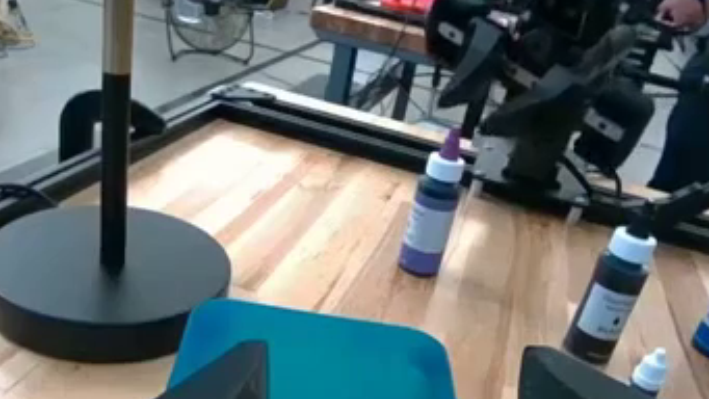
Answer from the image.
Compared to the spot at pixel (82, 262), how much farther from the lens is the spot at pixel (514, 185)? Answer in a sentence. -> In this image, the spot at pixel (514, 185) is behind the spot at pixel (82, 262) by roughly 12.7 inches.
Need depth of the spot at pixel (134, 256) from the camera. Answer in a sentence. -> In camera coordinates, the spot at pixel (134, 256) has a depth of 17.0 inches.
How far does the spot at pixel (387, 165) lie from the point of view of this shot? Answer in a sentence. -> In this image, the depth of the spot at pixel (387, 165) is roughly 30.7 inches.
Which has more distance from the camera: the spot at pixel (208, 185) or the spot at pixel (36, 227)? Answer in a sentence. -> Of the spot at pixel (36, 227) and the spot at pixel (208, 185), the one sitting further away is the spot at pixel (208, 185).
